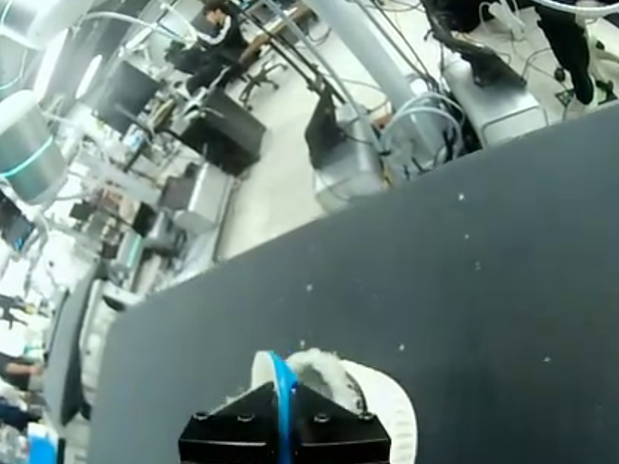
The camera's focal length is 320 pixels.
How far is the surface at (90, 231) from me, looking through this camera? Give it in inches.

That's 118.4 inches.

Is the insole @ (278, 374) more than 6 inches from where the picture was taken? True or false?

false

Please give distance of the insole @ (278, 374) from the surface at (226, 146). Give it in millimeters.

Straight line: 2113 millimeters.

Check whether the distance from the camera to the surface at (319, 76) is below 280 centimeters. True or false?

true

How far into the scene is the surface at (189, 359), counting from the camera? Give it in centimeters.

Roughly 29.2 centimeters from the viewpoint.

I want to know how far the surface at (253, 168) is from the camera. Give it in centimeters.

About 212.6 centimeters from the camera.

